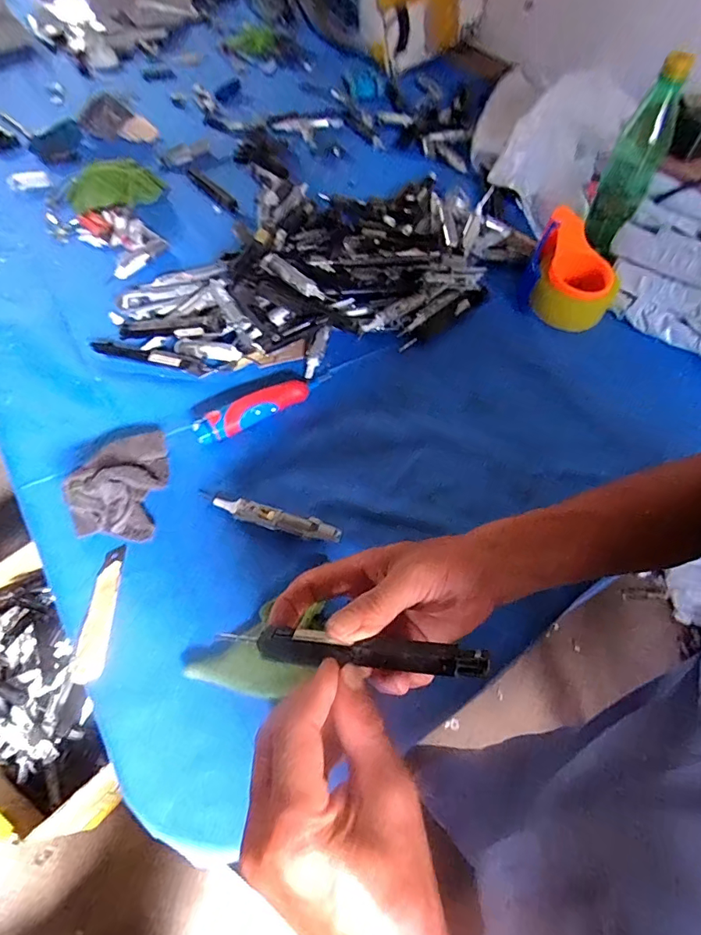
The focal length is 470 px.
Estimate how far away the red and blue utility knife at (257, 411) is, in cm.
50.9
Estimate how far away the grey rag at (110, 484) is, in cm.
46.0
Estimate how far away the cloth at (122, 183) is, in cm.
73.0
